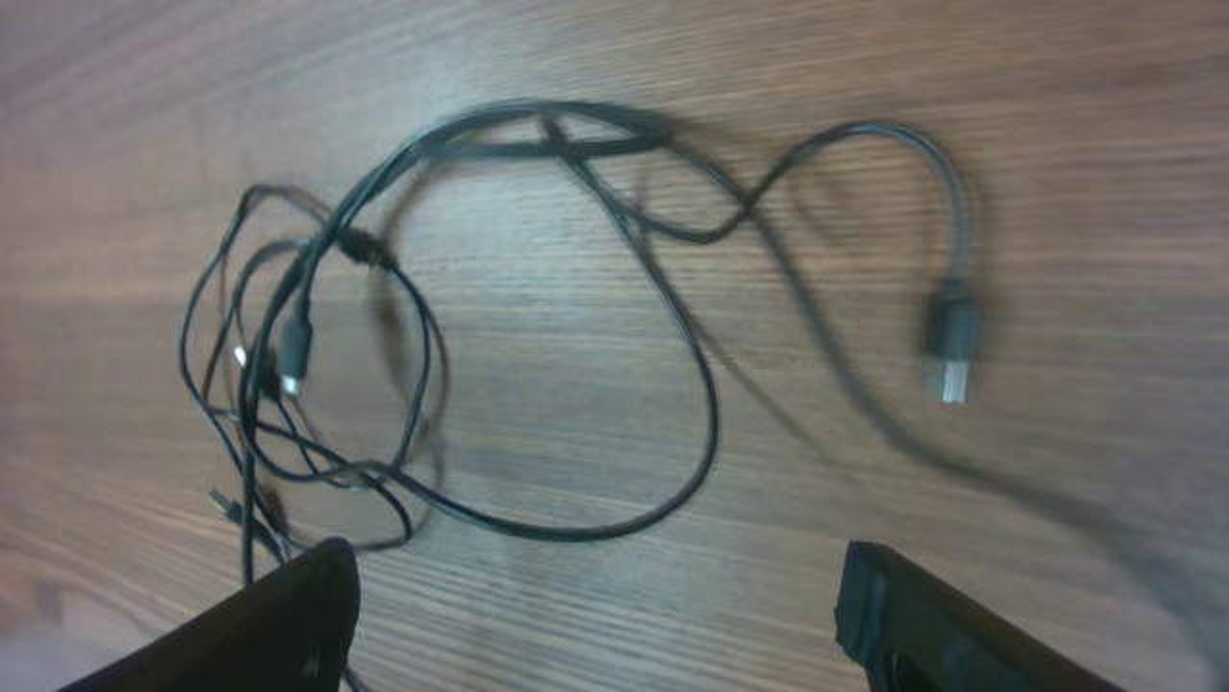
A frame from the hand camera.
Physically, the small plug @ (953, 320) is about 3.6 cm in length.
